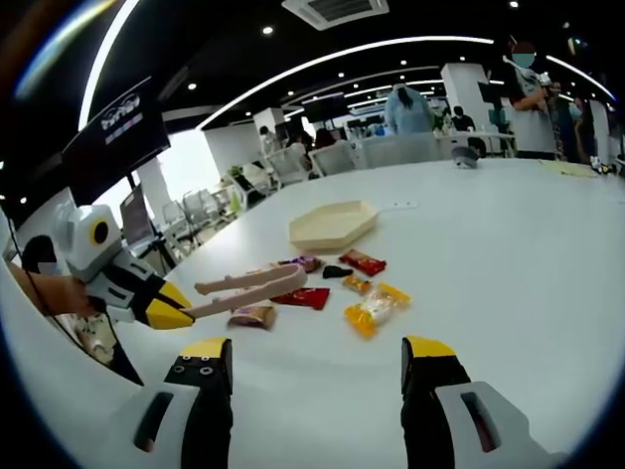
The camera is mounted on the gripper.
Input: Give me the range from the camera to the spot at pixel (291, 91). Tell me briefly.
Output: About 4.815 m from the camera.
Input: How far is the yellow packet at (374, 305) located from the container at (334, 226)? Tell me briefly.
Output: Straight line: 0.292 m.
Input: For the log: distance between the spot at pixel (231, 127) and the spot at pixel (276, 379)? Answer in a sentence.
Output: I'd say 6.625 m.
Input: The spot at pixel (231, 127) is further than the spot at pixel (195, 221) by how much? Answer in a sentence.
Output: The gap is 2.762 m.
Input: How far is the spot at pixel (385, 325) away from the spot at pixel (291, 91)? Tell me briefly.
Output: Estimated: 6.163 m.
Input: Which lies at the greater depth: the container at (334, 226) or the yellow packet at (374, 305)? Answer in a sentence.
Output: It's the container.
